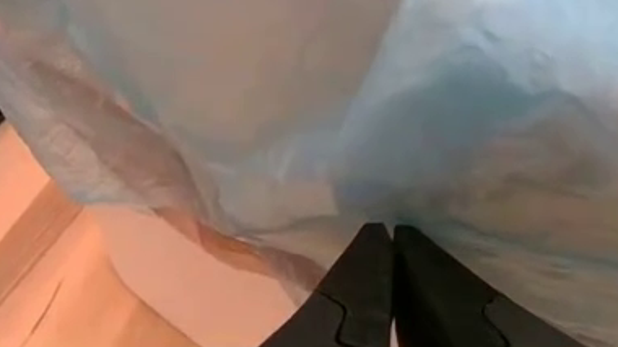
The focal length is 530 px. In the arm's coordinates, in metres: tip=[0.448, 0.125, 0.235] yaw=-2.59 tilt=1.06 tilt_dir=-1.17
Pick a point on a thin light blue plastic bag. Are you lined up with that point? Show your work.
Thin light blue plastic bag: at (522, 108)
Going straight down, the gripper lands at: (395, 253)
Error right in the image ≈ 0.008 m
Error up in the image ≈ 0.005 m
Image right, in the arm's axes = (cos(yaw), sin(yaw)) = (cos(-2.59), sin(-2.59)) = (-0.852, -0.524)
Image up, in the arm's axes = (-sin(yaw), cos(yaw)) = (0.524, -0.852)
Move = error right · image right + error up · image up = 0.008 · (-0.852, -0.524) + 0.005 · (0.524, -0.852) = (-0.004, -0.008) m
New position = tip + move = (0.448, 0.125) + (-0.004, -0.008) = (0.444, 0.117) m
Distance to move = √((-0.004)² + (-0.008)²) = 0.009 m
Lined up (within 0.02 m)? 0.009 < 0.02, so yes
